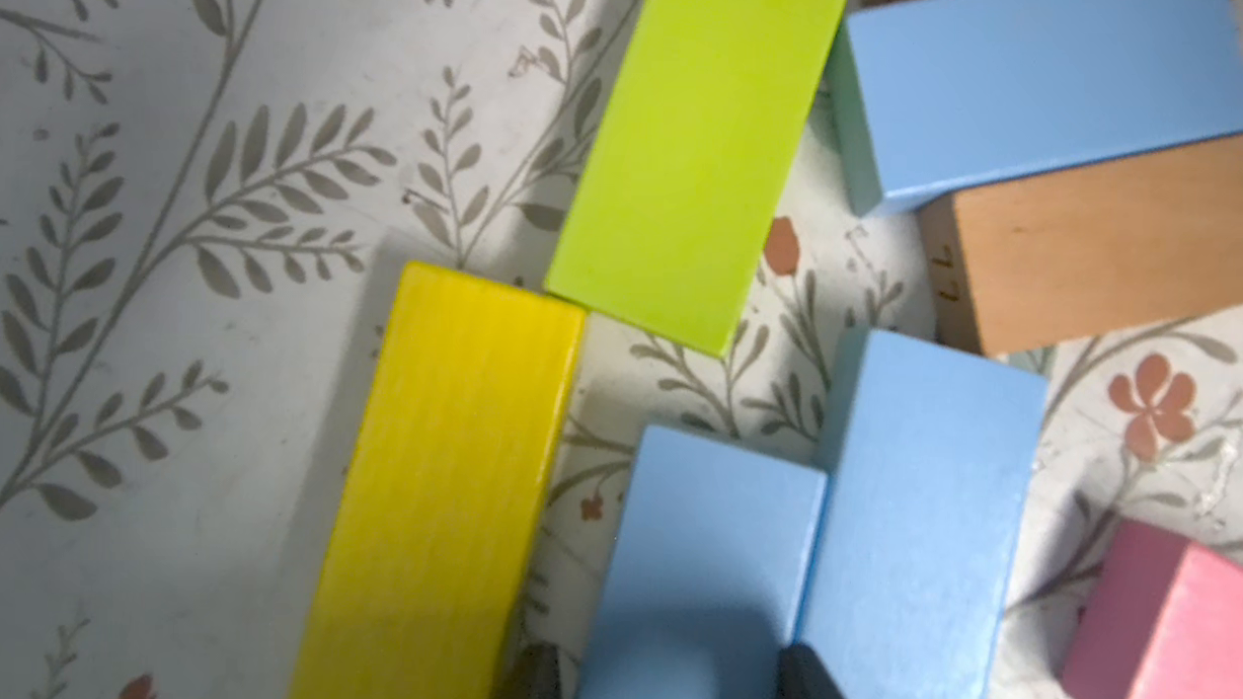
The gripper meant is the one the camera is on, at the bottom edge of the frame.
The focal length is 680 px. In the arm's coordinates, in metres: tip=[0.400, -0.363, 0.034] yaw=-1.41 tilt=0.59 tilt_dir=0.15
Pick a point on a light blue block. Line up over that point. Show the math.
Light blue block: at (692, 557)
Where the gripper would land: (662, 662)
Offset right in the picture: about 0.005 m
Offset up in the picture: about 0.013 m
Picture right, in the arm's axes = (cos(yaw), sin(yaw)) = (cos(-1.41), sin(-1.41)) = (0.160, -0.987)
Picture up, in the arm's axes = (-sin(yaw), cos(yaw)) = (0.987, 0.160)
Move = offset right * picture right + offset up * picture up = 0.005 * (0.160, -0.987) + 0.013 * (0.987, 0.160) = (0.014, -0.003) m
Target = tip + move = (0.400, -0.363) + (0.014, -0.003) = (0.414, -0.366) m
Distance to move = sqrt(0.014^2 + (-0.003)^2) = 0.014 m
Lined up before the move (within 0.02 m)? 0.014 < 0.02, so yes
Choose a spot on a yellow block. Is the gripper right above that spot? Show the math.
Yellow block: at (443, 508)
Where the gripper would land: (662, 662)
Offset right in the picture: about -0.032 m
Offset up in the picture: about 0.020 m
Picture right, in the arm's axes = (cos(yaw), sin(yaw)) = (cos(-1.41), sin(-1.41)) = (0.160, -0.987)
Picture up, in the arm's axes = (-sin(yaw), cos(yaw)) = (0.987, 0.160)
Move = offset right * picture right + offset up * picture up = -0.032 * (0.160, -0.987) + 0.020 * (0.987, 0.160) = (0.015, 0.035) m
Target = tip + move = (0.400, -0.363) + (0.015, 0.035) = (0.415, -0.328) m
Distance to move = sqrt(0.015^2 + 0.035^2) = 0.038 m
Lined up (within 0.02 m)? 0.038 >= 0.02, so no
